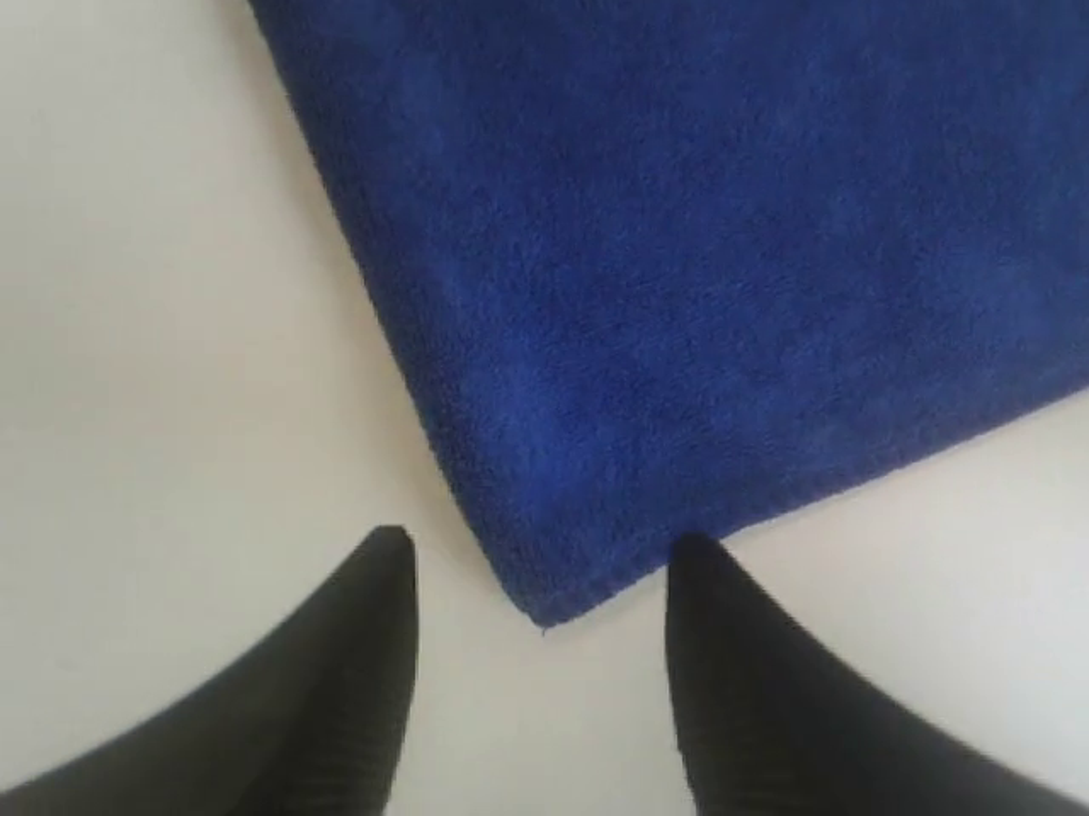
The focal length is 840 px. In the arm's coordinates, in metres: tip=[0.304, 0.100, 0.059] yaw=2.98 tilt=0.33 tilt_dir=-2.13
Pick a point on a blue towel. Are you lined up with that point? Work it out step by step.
Blue towel: pixel (708, 262)
Spot straight below the gripper: (505, 522)
Gap right in the image ≈ 0.042 m
Gap up in the image ≈ 0.052 m
Image right, in the arm's axes = (cos(yaw), sin(yaw)) = (cos(2.98), sin(2.98)) = (-0.987, 0.161)
Image up, in the arm's axes = (-sin(yaw), cos(yaw)) = (-0.161, -0.987)
Move = gap right * image right + gap up * image up = 0.042 * (-0.987, 0.161) + 0.052 * (-0.161, -0.987) = (-0.050, -0.045) m
Goal = tip + move = (0.304, 0.100) + (-0.050, -0.045) = (0.254, 0.055) m
Distance to move = sqrt((-0.050)^2 + (-0.045)^2) = 0.067 m
Lined up (within 0.02 m)? 0.067 >= 0.02, so no
